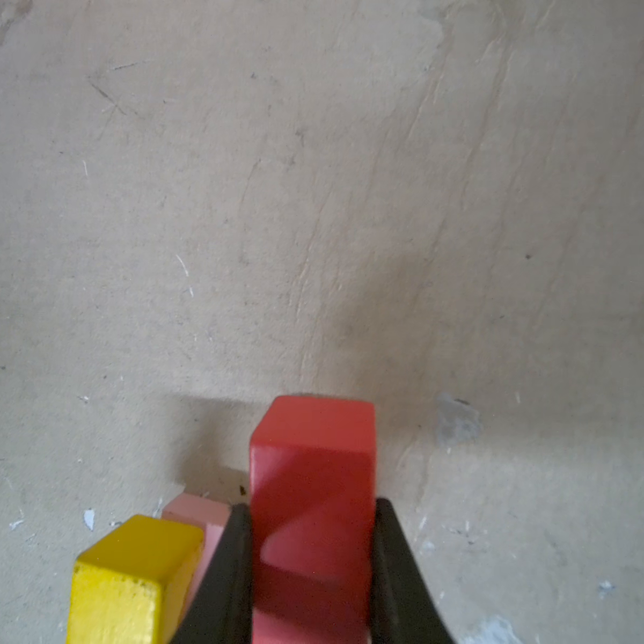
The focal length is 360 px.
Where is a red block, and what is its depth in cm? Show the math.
Location: (311, 446)
Endpoints: (252, 519), (373, 521)
Size in pixels = √((373 - 252)² + (521 - 519)²) = 121 px
Real size ≈ 2.7 cm
Distance from the camera = focal length × real size / size in pixels = 360 × 2.7 / 121 = 8.0 cm
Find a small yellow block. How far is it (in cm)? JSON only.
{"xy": [132, 573], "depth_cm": 10.2}
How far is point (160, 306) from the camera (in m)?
0.152
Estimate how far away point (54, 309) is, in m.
0.161
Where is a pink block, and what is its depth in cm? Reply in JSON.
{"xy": [193, 511], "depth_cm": 13.4}
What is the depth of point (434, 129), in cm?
13.6
